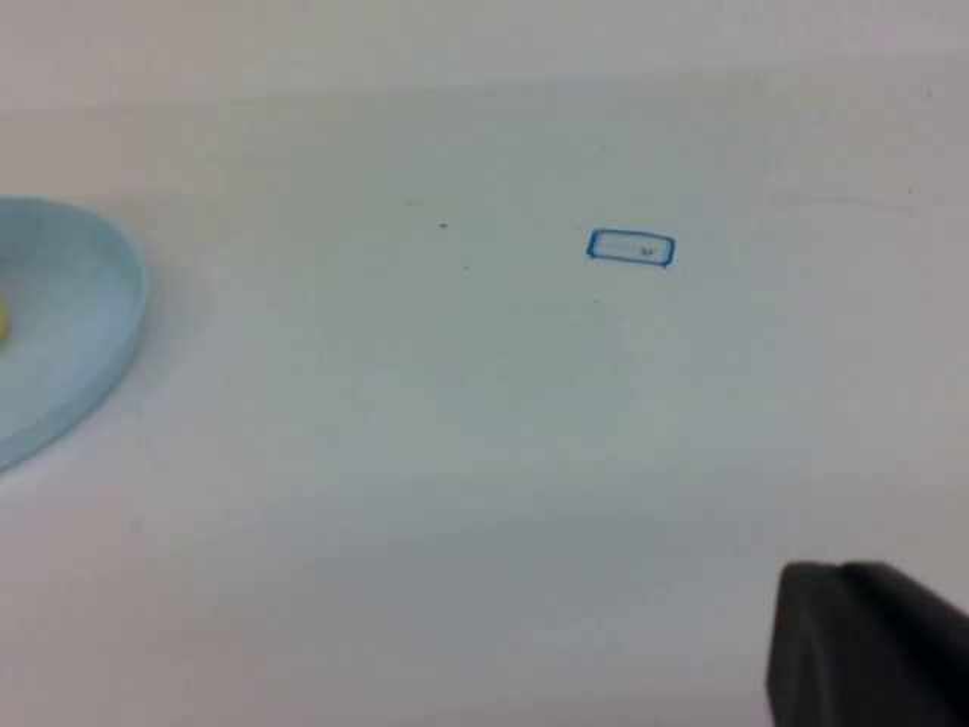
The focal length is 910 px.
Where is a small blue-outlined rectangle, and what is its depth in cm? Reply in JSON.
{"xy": [632, 249], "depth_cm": 38.8}
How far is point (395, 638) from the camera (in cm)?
25.8
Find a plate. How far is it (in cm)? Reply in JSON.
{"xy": [82, 327], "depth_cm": 35.5}
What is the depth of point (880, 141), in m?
0.45
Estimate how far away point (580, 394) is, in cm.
32.7
